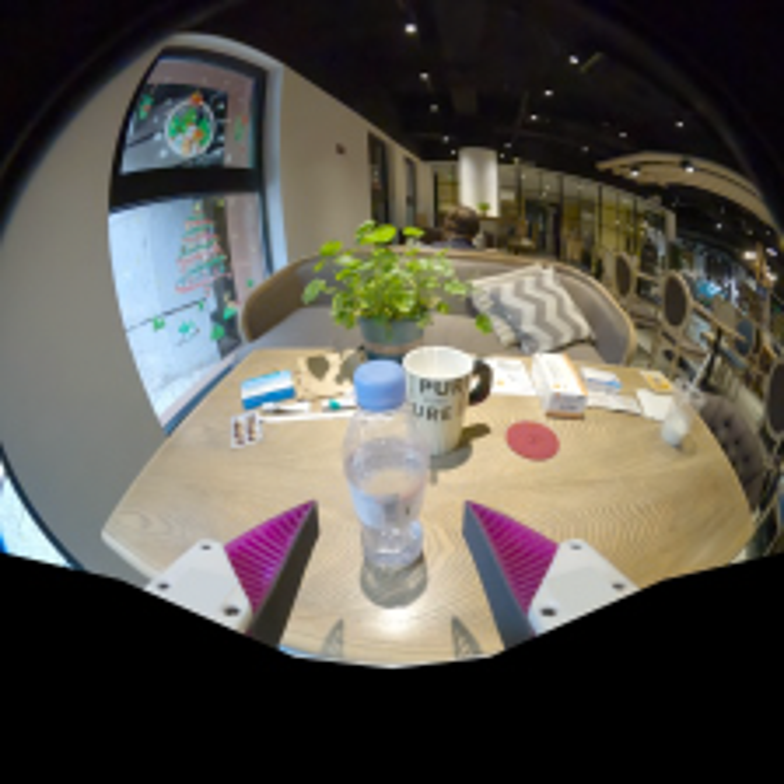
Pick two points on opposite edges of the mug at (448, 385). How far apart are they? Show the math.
Actual size ≈ 14.1 cm
Edges: (448, 348), (448, 449)
Size in the image = 449 - 348 = 101 px
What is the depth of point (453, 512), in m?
0.339
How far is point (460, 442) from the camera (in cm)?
44.4
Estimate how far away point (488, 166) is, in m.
3.894
